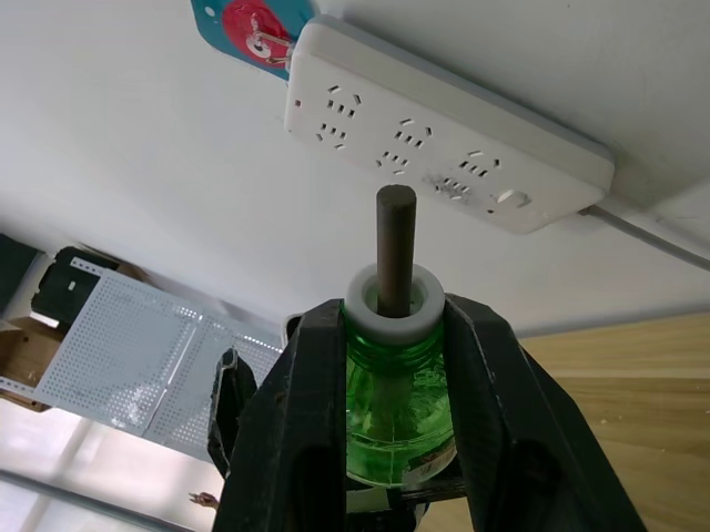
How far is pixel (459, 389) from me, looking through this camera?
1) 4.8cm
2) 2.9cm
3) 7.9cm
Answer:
3
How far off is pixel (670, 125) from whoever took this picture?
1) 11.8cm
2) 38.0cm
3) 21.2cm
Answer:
3
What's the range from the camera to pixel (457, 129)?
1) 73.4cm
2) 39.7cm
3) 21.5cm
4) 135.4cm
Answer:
3
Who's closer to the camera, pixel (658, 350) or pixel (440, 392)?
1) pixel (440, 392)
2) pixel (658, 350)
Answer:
1
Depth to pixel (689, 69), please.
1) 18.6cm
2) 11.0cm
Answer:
1
